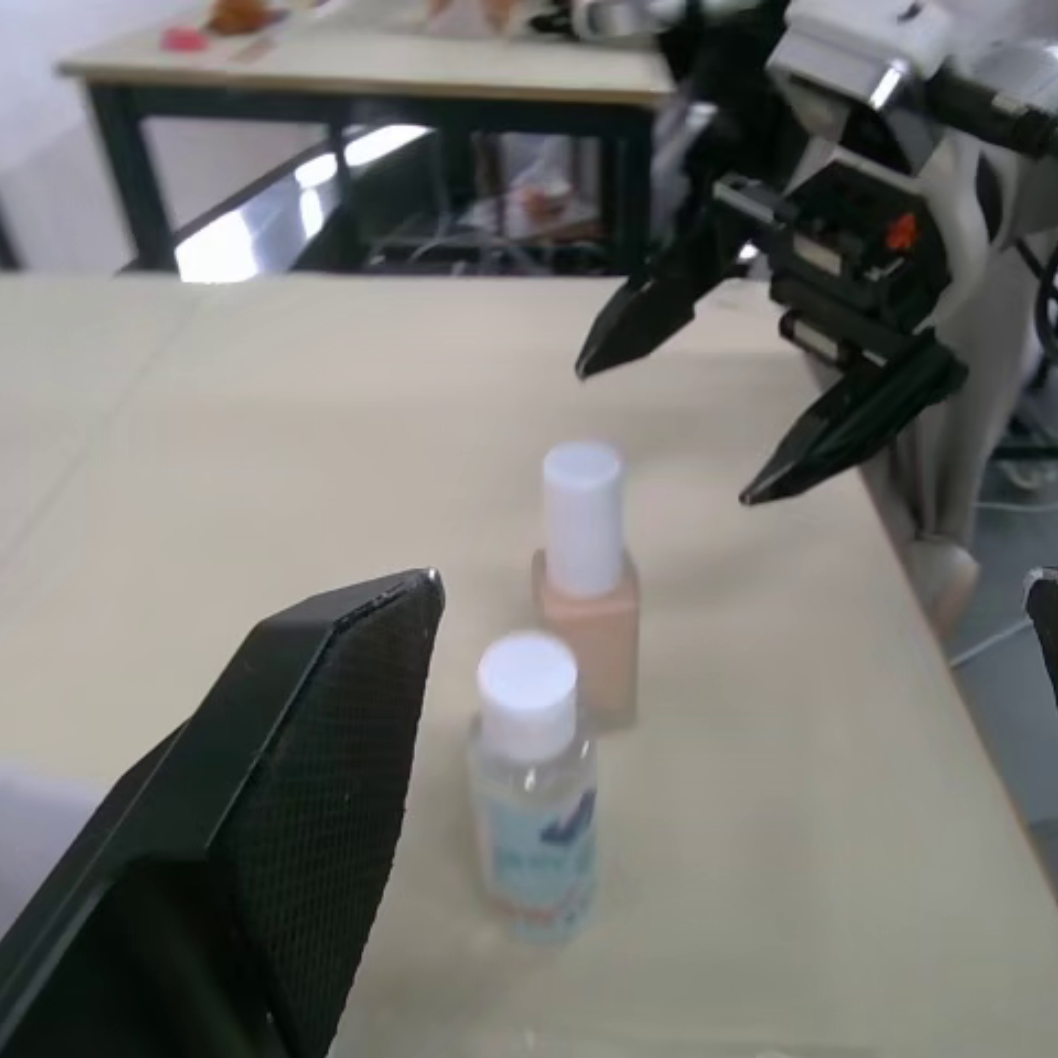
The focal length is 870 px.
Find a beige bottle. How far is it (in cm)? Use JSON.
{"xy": [585, 574], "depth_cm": 26.8}
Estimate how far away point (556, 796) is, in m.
0.209
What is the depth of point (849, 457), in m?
0.267
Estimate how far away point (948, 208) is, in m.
0.250
